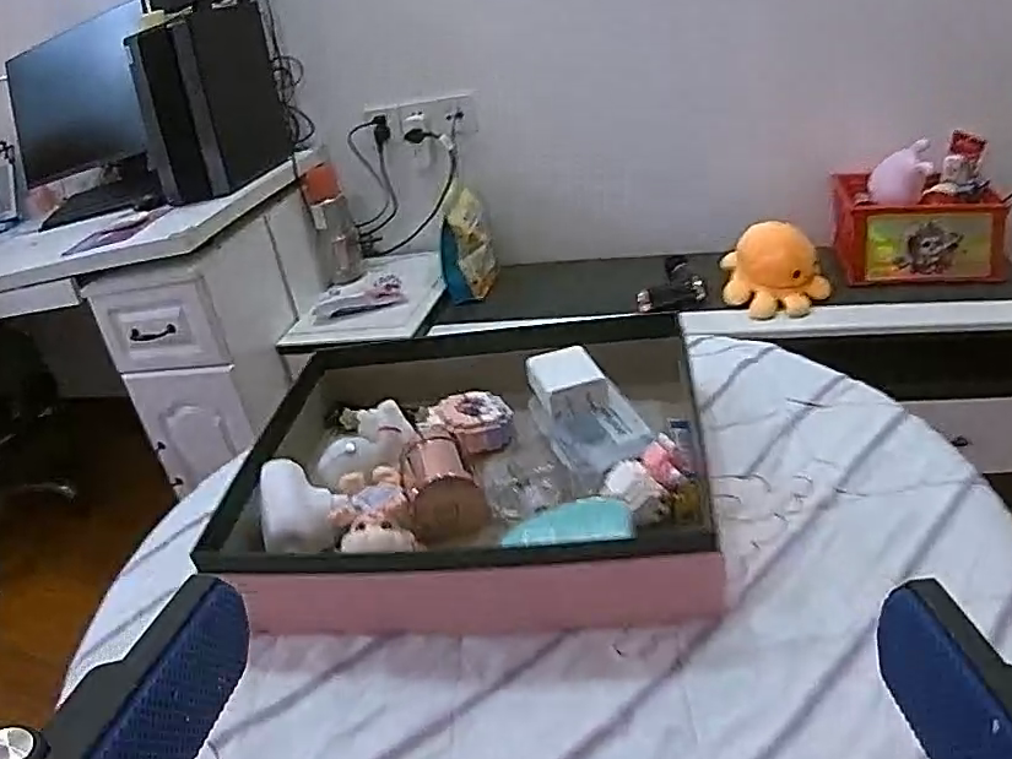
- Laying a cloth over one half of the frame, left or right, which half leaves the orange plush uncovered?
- left
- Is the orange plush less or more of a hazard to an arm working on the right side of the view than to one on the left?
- more
